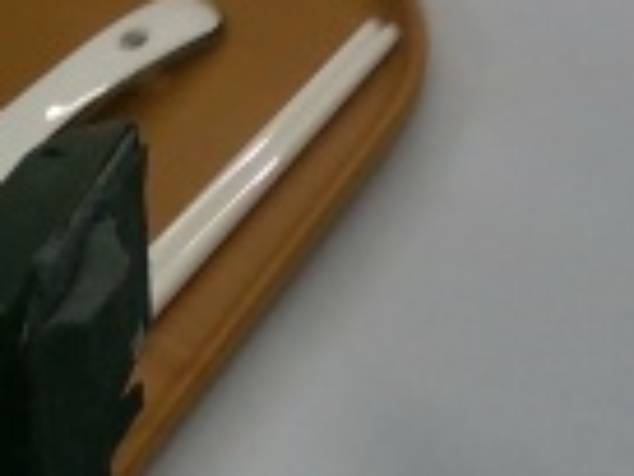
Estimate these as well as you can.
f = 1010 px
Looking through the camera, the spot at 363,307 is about 19.2 cm away.
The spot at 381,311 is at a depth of 19.1 cm.
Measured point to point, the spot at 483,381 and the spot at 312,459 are 3.3 cm apart.
